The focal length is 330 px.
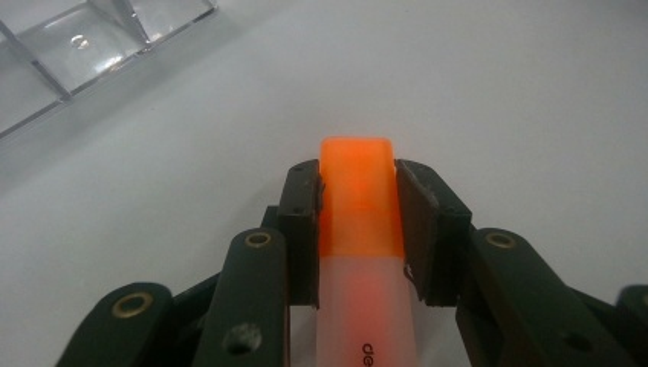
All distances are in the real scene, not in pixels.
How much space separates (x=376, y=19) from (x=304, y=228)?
13.5 centimetres

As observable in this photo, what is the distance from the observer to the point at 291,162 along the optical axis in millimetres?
124

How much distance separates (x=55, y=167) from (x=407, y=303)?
5.26 inches

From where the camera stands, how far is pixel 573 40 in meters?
0.158

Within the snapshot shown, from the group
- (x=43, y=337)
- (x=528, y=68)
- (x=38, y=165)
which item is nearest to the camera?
(x=43, y=337)

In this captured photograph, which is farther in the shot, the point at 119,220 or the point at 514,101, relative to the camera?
the point at 514,101

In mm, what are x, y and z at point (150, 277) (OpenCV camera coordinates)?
(-54, 29, 103)

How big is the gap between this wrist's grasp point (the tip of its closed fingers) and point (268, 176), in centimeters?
3.2

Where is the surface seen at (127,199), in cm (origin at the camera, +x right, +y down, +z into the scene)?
(-7.0, 0.6, 11.7)

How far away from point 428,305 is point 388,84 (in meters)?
0.097

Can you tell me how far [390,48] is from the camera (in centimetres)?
15.6

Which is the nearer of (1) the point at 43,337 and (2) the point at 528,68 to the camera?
(1) the point at 43,337

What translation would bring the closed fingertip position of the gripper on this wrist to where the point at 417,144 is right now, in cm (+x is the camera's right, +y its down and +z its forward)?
(2.7, -2.3, 1.4)

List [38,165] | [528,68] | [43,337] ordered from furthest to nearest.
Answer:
[528,68], [38,165], [43,337]

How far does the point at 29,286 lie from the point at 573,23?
0.251 metres

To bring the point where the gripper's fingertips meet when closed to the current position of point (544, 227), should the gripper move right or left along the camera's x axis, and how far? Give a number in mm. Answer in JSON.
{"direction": "right", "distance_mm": 65}

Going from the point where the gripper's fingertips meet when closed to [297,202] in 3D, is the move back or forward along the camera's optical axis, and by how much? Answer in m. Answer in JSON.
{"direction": "back", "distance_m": 0.033}

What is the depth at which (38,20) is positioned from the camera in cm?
16.4

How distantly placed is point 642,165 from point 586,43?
0.228 feet

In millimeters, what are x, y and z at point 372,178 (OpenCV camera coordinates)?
(13, -2, 93)

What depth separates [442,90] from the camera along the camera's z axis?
14.2 cm

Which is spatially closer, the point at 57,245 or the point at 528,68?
the point at 57,245

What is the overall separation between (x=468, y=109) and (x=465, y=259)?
83 millimetres

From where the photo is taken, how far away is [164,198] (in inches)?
4.61

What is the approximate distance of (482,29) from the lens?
0.162 meters

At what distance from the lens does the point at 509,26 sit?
6.44 inches

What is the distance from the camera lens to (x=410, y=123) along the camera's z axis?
133mm
